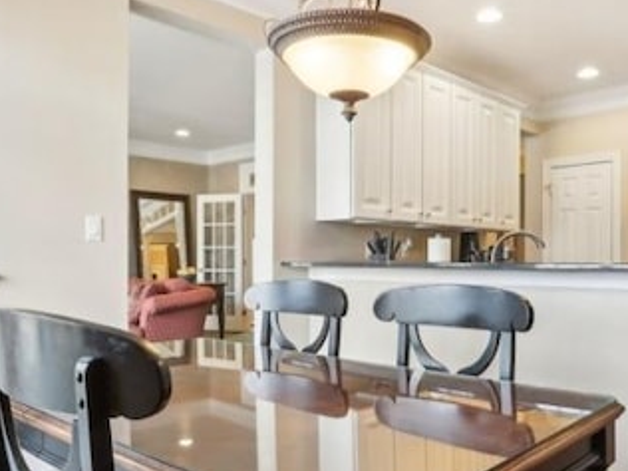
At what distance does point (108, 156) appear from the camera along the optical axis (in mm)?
3006

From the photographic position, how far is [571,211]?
19.4 ft

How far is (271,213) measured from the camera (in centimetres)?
381

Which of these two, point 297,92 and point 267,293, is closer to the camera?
point 267,293

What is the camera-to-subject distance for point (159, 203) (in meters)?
9.07

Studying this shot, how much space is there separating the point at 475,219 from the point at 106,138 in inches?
115

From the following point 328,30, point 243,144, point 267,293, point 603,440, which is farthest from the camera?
point 243,144

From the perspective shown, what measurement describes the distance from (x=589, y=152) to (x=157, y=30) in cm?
391

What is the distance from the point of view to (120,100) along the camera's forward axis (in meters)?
3.07

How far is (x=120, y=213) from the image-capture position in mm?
3044

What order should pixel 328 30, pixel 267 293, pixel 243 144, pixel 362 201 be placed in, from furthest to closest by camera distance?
pixel 243 144 > pixel 362 201 > pixel 267 293 > pixel 328 30

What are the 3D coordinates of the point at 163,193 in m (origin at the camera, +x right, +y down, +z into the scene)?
(-2.09, -0.57, 9.07)

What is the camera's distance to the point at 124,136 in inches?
120

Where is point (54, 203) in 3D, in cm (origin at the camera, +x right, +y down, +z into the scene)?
(-112, -13, 283)

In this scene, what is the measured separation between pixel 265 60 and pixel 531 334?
223 cm

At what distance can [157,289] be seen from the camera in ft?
22.2

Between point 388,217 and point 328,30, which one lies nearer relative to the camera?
point 328,30

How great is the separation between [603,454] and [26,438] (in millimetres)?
1290

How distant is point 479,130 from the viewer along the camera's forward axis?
193 inches

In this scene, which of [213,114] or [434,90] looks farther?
[213,114]

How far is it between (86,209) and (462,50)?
304 cm

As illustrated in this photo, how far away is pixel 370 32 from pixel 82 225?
68.8 inches

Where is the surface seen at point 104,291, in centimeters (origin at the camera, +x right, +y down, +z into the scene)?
(-97, 27, 297)
